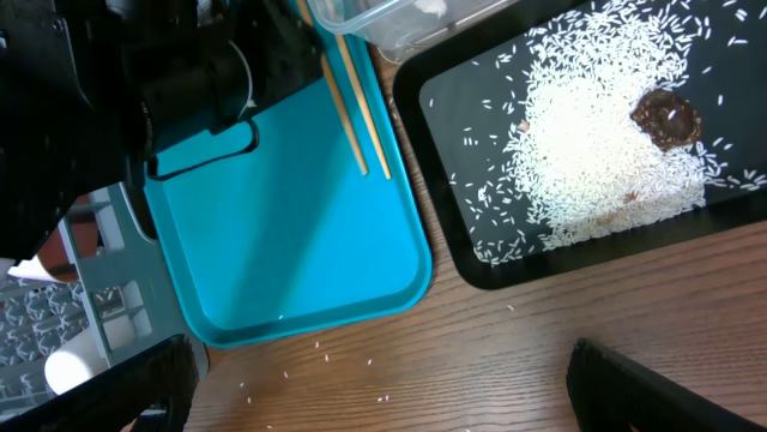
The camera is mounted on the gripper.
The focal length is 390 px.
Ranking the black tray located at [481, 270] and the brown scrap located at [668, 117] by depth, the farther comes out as the black tray.
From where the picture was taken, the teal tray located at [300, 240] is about 0.392 meters away.
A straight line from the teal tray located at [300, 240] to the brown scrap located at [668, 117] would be 0.317 meters long.
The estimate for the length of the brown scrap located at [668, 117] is 0.043 meters.
